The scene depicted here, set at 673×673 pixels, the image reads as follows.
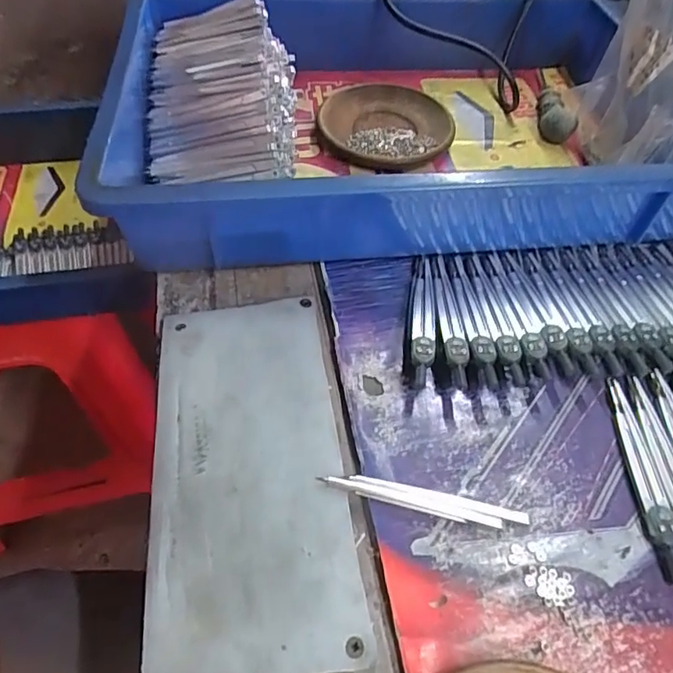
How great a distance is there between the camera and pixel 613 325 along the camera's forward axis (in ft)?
1.101

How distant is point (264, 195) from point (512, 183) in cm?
15.2

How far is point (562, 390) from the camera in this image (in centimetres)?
32.7

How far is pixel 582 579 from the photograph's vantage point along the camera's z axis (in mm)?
266

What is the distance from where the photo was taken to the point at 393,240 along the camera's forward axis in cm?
36.7

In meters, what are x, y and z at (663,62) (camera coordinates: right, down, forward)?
(0.235, -0.197, 0.373)

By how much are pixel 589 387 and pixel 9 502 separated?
769 mm

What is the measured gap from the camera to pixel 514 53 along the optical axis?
51.2 centimetres

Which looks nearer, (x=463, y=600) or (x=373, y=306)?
(x=463, y=600)

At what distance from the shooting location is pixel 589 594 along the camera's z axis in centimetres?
26.3

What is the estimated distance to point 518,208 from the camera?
363 millimetres

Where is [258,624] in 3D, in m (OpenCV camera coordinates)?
(-0.033, 0.123, 0.246)

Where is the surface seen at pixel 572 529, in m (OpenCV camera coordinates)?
(0.119, 0.097, 0.278)

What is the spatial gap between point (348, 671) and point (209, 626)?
0.061 m

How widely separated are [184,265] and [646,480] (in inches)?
11.84

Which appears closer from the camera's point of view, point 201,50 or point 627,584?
point 627,584

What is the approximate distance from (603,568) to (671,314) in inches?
6.67

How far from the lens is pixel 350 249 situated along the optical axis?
14.56 inches

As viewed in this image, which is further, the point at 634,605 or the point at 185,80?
the point at 185,80

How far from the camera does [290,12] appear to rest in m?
0.467

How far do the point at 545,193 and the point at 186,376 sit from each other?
250mm

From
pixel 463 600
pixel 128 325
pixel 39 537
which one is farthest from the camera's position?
pixel 39 537

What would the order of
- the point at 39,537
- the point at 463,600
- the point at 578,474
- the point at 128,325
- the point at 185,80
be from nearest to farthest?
the point at 463,600, the point at 578,474, the point at 185,80, the point at 128,325, the point at 39,537
